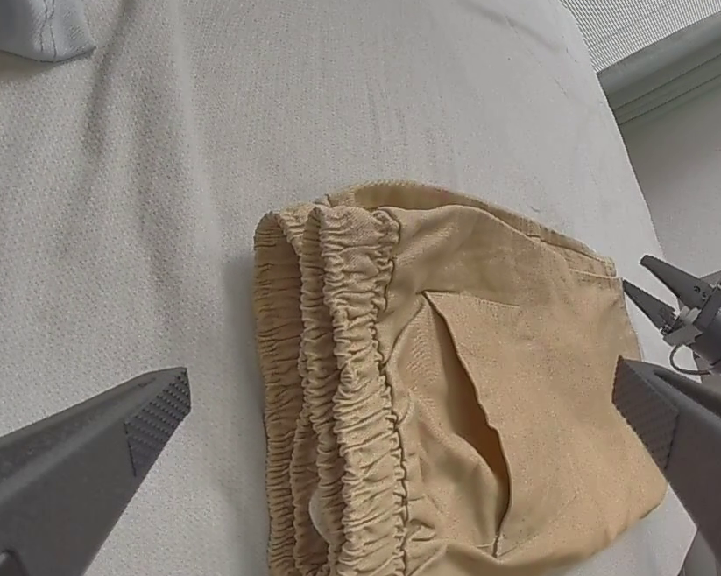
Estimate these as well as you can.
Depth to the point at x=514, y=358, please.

256 millimeters

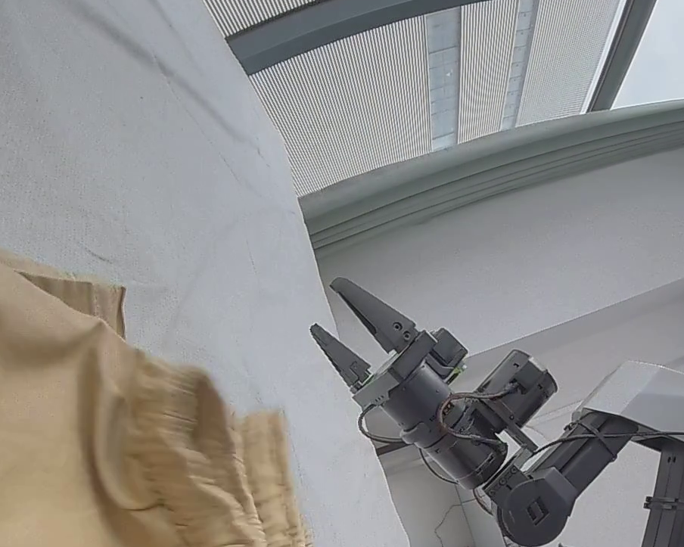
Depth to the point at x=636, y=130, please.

1755 millimeters

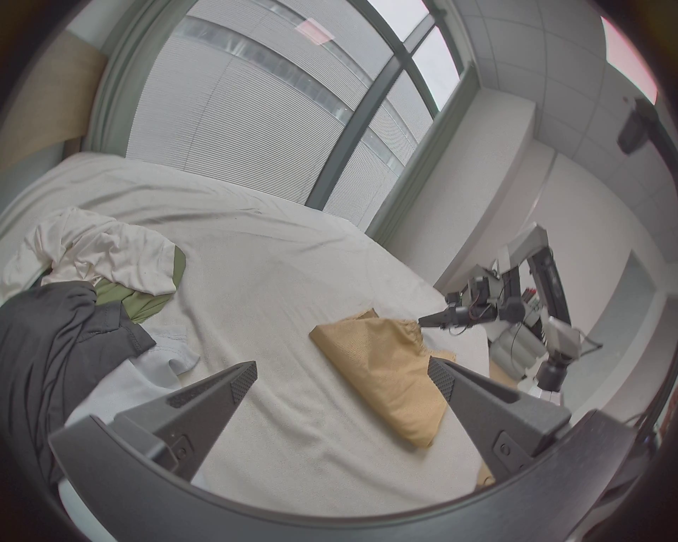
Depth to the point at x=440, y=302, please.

883 millimeters

